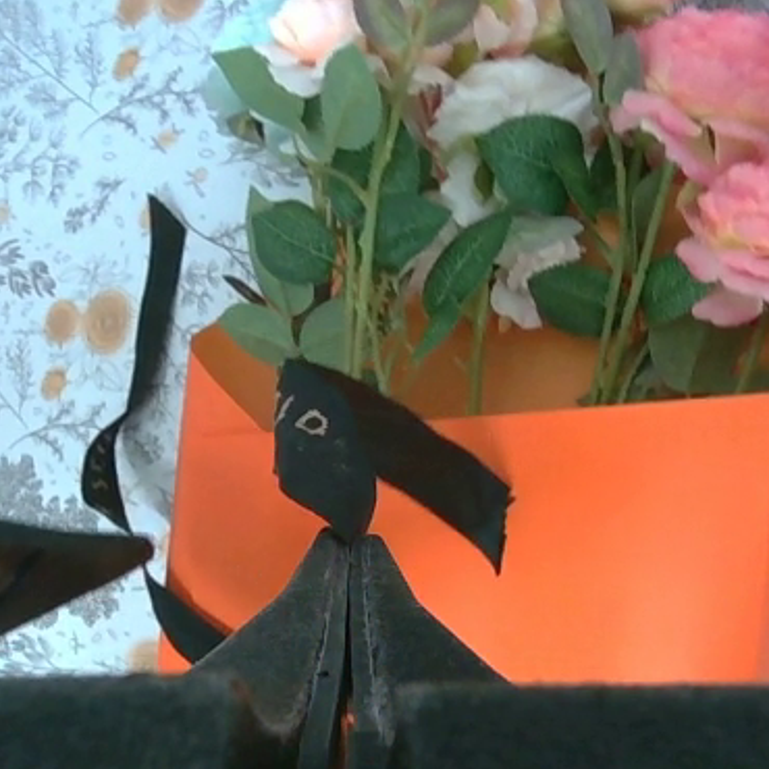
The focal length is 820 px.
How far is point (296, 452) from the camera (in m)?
0.14
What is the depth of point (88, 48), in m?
0.52
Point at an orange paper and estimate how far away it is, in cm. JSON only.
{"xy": [686, 537], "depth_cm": 25.1}
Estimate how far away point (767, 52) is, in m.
0.27
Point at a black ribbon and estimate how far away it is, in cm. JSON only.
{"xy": [100, 489], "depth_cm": 45.2}
